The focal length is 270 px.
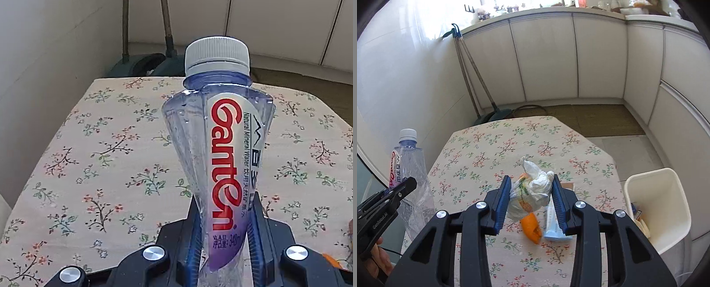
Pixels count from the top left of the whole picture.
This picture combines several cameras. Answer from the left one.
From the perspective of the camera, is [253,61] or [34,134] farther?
[253,61]

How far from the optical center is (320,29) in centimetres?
85.8

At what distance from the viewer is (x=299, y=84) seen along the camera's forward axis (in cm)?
99.1

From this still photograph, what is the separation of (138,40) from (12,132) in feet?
2.276

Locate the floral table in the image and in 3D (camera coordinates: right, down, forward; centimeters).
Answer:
[85, 182], at (-12.4, 5.2, 35.6)

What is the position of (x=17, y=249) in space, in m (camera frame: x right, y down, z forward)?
(-0.203, 0.129, 0.281)

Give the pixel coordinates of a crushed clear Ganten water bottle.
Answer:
(223, 155)

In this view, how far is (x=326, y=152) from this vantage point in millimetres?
393

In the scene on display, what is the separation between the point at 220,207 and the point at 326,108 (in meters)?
0.481

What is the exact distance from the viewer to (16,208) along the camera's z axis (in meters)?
0.323

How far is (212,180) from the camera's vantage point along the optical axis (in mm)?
94

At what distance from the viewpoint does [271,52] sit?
97.9cm

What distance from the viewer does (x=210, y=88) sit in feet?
0.339

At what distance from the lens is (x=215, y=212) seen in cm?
9.3

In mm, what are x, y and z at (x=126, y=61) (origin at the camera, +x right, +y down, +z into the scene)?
(-178, -279, 906)

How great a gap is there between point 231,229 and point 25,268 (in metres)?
0.292

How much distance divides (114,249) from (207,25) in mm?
876

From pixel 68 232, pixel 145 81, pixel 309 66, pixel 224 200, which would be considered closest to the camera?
pixel 224 200

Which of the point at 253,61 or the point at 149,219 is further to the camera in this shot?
the point at 253,61
